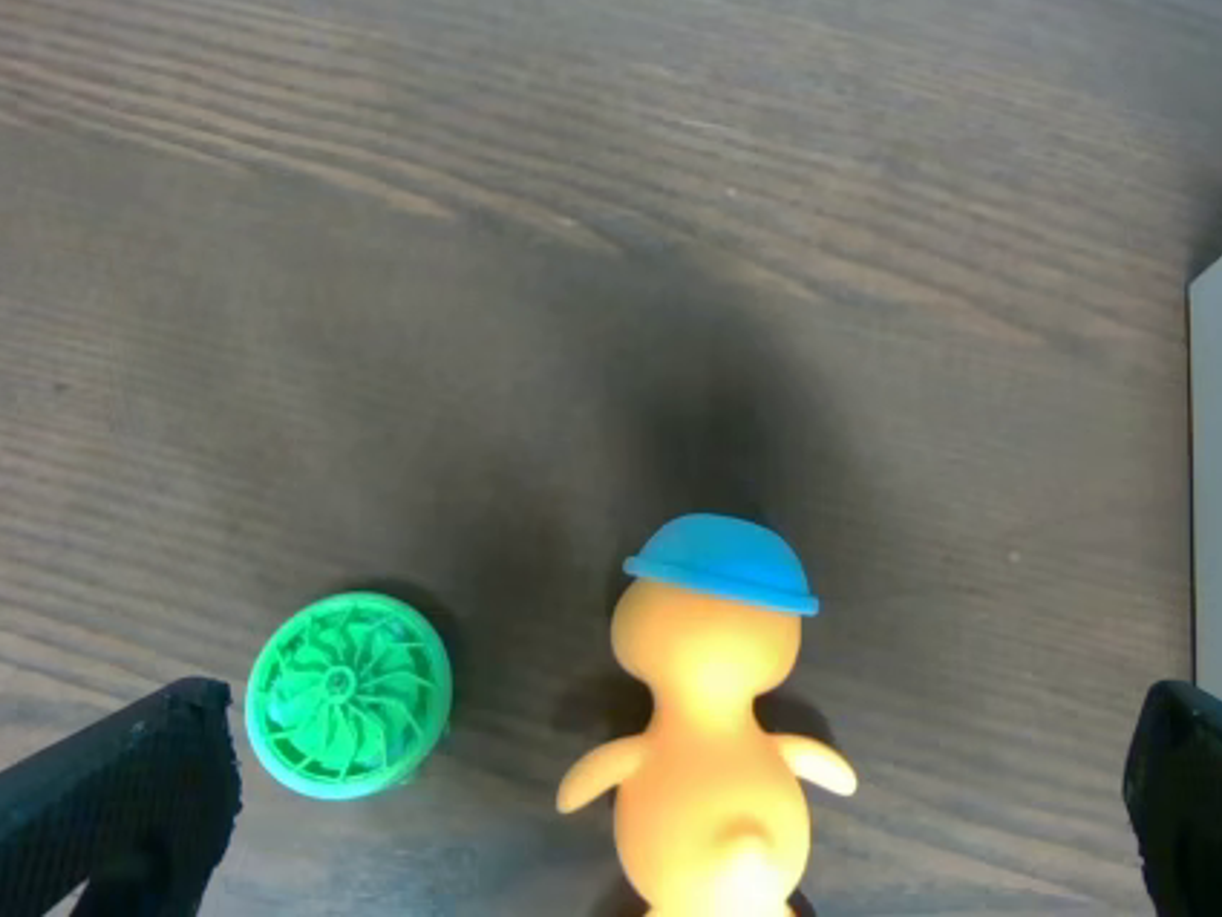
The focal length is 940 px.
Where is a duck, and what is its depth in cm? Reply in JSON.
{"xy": [721, 716], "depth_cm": 24.0}
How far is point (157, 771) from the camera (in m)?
0.082
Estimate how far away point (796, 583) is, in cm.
25.4
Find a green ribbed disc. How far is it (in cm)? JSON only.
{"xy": [350, 693], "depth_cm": 24.1}
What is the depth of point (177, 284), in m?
0.313
